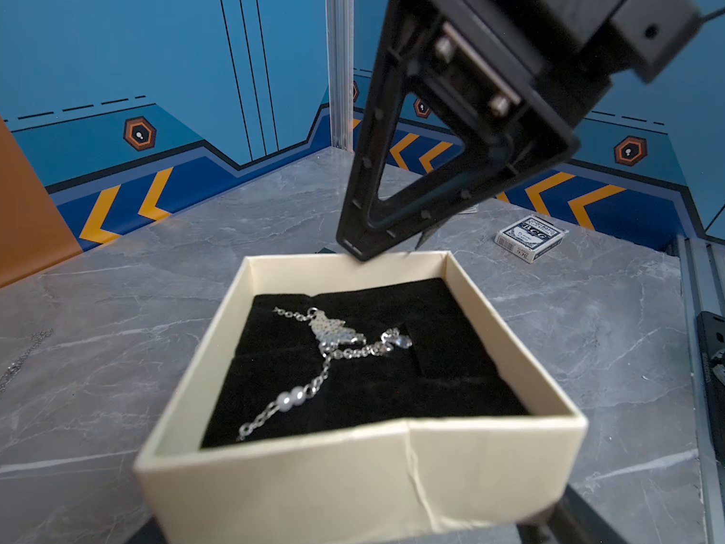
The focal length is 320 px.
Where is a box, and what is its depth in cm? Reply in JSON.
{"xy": [413, 476], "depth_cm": 5.9}
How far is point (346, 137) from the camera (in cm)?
83.2
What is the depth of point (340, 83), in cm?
76.0
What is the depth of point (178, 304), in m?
0.39
